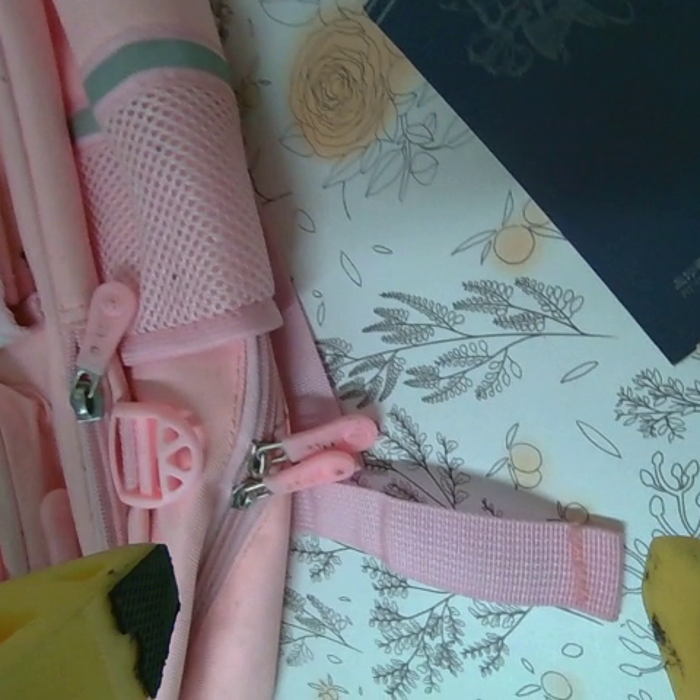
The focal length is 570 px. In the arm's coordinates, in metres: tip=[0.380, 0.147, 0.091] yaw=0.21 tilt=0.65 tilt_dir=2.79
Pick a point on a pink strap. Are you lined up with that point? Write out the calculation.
Pink strap: at (455, 547)
Spot straight below the gripper: (554, 450)
Offset right in the image ≈ -0.030 m
Offset up in the image ≈ -0.036 m
Image right, in the arm's axes = (cos(yaw), sin(yaw)) = (cos(0.21), sin(0.21)) = (0.978, 0.208)
Image up, in the arm's axes = (-sin(yaw), cos(yaw)) = (-0.208, 0.978)
Move = offset right × image right + offset up × image up = -0.030 × (0.978, 0.208) + (-0.036) × (-0.208, 0.978) = (-0.022, -0.041) m
New position = tip + move = (0.380, 0.147) + (-0.022, -0.041) = (0.358, 0.106) m
Distance to move = √((-0.022)² + (-0.041)²) = 0.047 m
Lined up (within 0.02 m)? 0.047 ≥ 0.02, so no
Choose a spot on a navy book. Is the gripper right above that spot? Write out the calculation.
Navy book: at (630, 146)
Spot straight below the gripper: (554, 450)
Offset right in the image ≈ 0.021 m
Offset up in the image ≈ 0.075 m
Image right, in the arm's axes = (cos(yaw), sin(yaw)) = (cos(0.21), sin(0.21)) = (0.978, 0.208)
Image up, in the arm's axes = (-sin(yaw), cos(yaw)) = (-0.208, 0.978)
Move = offset right × image right + offset up × image up = 0.021 × (0.978, 0.208) + 0.075 × (-0.208, 0.978) = (0.005, 0.078) m
New position = tip + move = (0.380, 0.147) + (0.005, 0.078) = (0.385, 0.225) m
Distance to move = √(0.005² + 0.078²) = 0.078 m
Lined up (within 0.02 m)? 0.078 ≥ 0.02, so no
